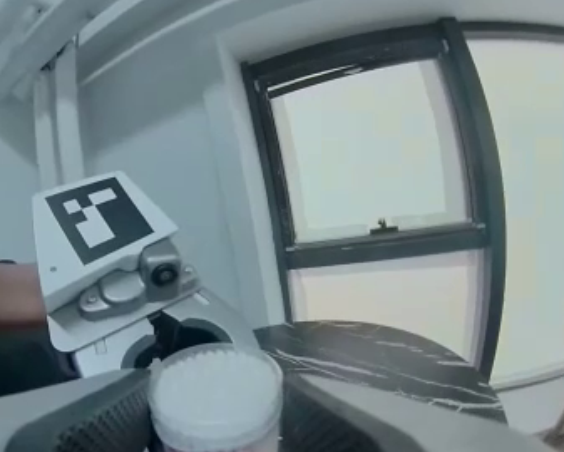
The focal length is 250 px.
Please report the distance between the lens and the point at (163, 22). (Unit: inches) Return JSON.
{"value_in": 33.1}
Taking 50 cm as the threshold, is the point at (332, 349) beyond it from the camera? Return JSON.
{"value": true}
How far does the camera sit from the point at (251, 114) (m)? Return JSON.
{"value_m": 1.058}
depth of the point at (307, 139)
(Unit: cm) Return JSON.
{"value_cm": 113.6}
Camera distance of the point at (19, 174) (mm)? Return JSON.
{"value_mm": 825}
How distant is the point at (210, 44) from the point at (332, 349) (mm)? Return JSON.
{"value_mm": 1095}
